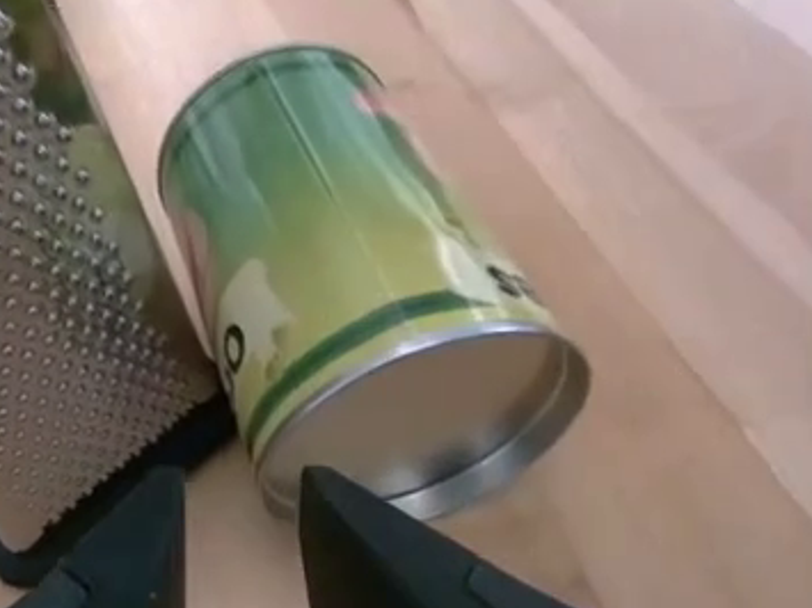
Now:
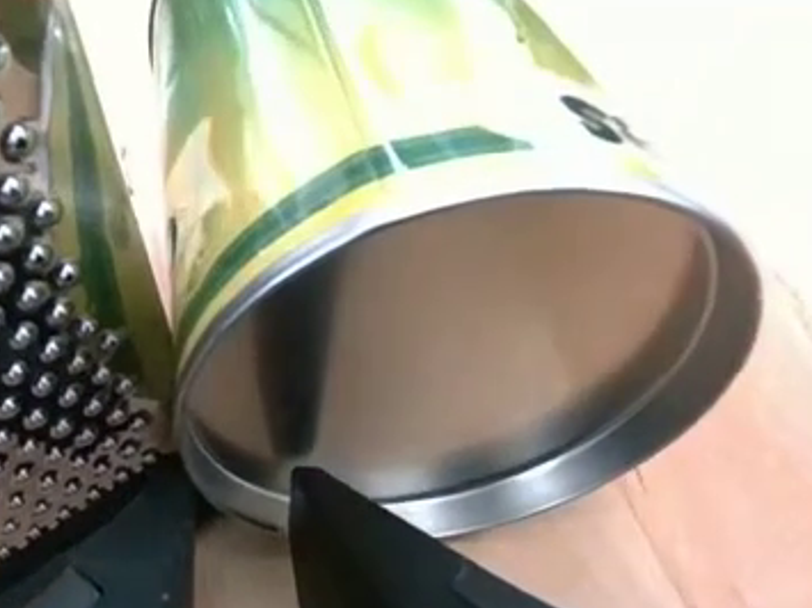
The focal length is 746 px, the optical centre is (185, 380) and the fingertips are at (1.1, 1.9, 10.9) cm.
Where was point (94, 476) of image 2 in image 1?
[160, 419]
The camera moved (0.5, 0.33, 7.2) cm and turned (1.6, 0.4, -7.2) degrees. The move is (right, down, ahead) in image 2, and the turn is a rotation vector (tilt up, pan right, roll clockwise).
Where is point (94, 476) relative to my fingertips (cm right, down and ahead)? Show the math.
Match in image 1: (160, 419)
Lens distortion: small
Corrected for the turn = (160, 419) rotated by (-1.6, -0.4, 7.2) degrees = (149, 436)
Disparity in x = 149 - 94 = 55 px
Pixels from centre = 149 - 185 = -36 px
Depth = (focal length * move right - pixels from centre * move ahead) / disparity = (746 * 0.5 - (-36) * 7.2) / 55 = (373 - (-259.2)) / 55 = 632.2 / 55 = 11.5 cm
Right of the camera = (x - centre x) * depth / focal length = (94 - 185) * 11.5 / 746 = -1.4 cm
Down from the camera = (y - centre y) * depth / focal length = (476 - 380) * 11.5 / 746 = 1.5 cm
Offset = (right, down, depth) - fingertips = (-1.4, 1.5, 11.5) - (1.1, 1.9, 10.9) = (-2.5, -0.4, 0.6) cm
Would closing now pinch that exact spot? maybe
